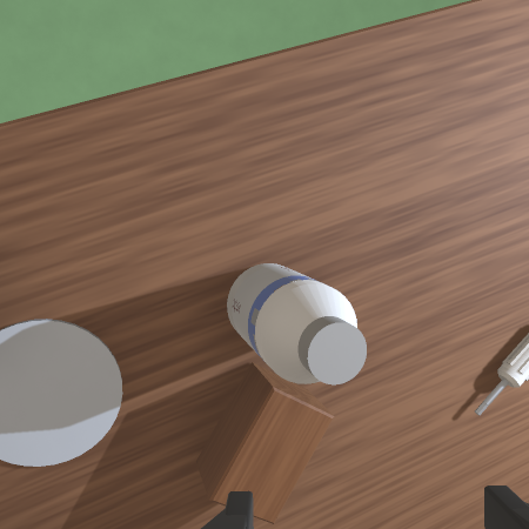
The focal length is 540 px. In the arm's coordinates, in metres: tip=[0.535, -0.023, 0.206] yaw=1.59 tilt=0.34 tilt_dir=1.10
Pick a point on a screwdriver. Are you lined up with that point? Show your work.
Screwdriver: pixel (524, 359)
Where the gripper would land: (225, 337)
Gap right in the picture ≈ 0.226 m
Gap up in the picture ≈ -0.036 m
Picture right, in the arm's axes = (cos(yaw), sin(yaw)) = (cos(1.59), sin(1.59)) = (-0.019, 1.000)
Picture up, in the arm's axes = (-sin(yaw), cos(yaw)) = (-1.000, -0.019)
Move = gap right × picture right + gap up × picture up = 0.226 × (-0.019, 1.000) + (-0.036) × (-1.000, -0.019) = (0.032, 0.227) m
Goal = tip + move = (0.535, -0.023) + (0.032, 0.227) = (0.567, 0.204) m
Length of the move = √(0.032² + 0.227²) = 0.229 m
Lined up (within 0.02 m)? 0.229 ≥ 0.02, so no
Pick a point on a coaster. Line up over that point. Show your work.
Coaster: pixel (39, 393)
Where the gripper would land: (225, 337)
Gap right in the picture ≈ -0.113 m
Gap up in the picture ≈ -0.022 m
Picture right, in the arm's axes = (cos(yaw), sin(yaw)) = (cos(1.59), sin(1.59)) = (-0.019, 1.000)
Picture up, in the arm's axes = (-sin(yaw), cos(yaw)) = (-1.000, -0.019)
Move = gap right × picture right + gap up × picture up = -0.113 × (-0.019, 1.000) + (-0.022) × (-1.000, -0.019) = (0.024, -0.113) m
Goal = tip + move = (0.535, -0.023) + (0.024, -0.113) = (0.559, -0.136) m
Length of the move = √(0.024² + (-0.113)²) = 0.116 m
Lined up already (within 0.02 m)? 0.116 ≥ 0.02, so no
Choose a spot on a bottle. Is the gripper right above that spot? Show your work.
Bottle: pixel (296, 325)
Where the gripper would land: (225, 337)
Gap right in the picture ≈ 0.016 m
Gap up in the picture ≈ 0.030 m
Picture right, in the arm's axes = (cos(yaw), sin(yaw)) = (cos(1.59), sin(1.59)) = (-0.019, 1.000)
Picture up, in the arm's axes = (-sin(yaw), cos(yaw)) = (-1.000, -0.019)
Move = gap right × picture right + gap up × picture up = 0.016 × (-0.019, 1.000) + 0.030 × (-1.000, -0.019) = (-0.030, 0.015) m
Goal = tip + move = (0.535, -0.023) + (-0.030, 0.015) = (0.505, -0.008) m
Length of the move = √((-0.030)² + 0.015²) = 0.034 m
Lined up (within 0.02 m)? 0.034 ≥ 0.02, so no
